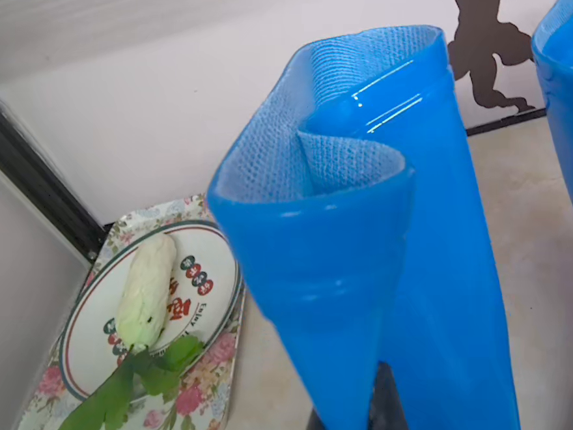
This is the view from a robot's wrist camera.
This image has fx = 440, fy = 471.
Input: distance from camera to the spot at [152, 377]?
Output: 438 millimeters
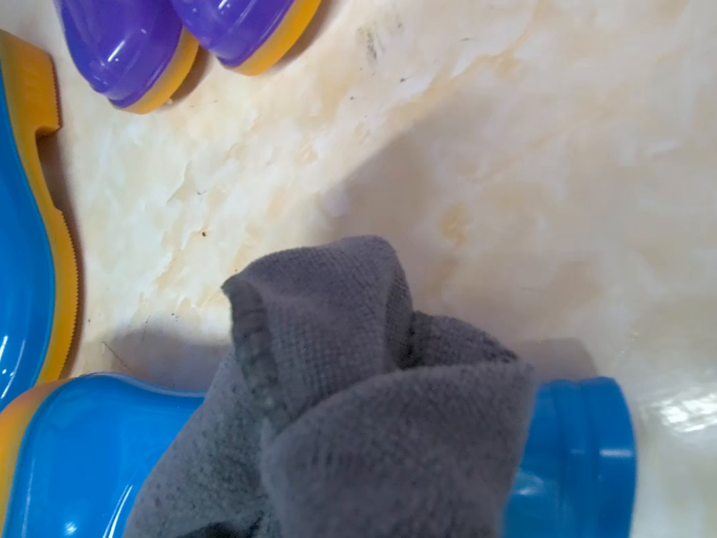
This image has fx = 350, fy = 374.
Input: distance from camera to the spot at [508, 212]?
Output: 125 millimeters
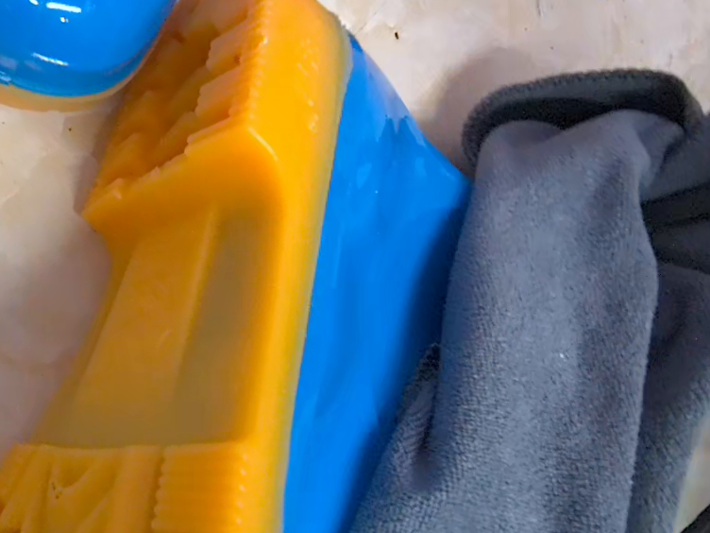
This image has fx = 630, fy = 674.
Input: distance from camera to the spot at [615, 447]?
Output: 210 millimeters
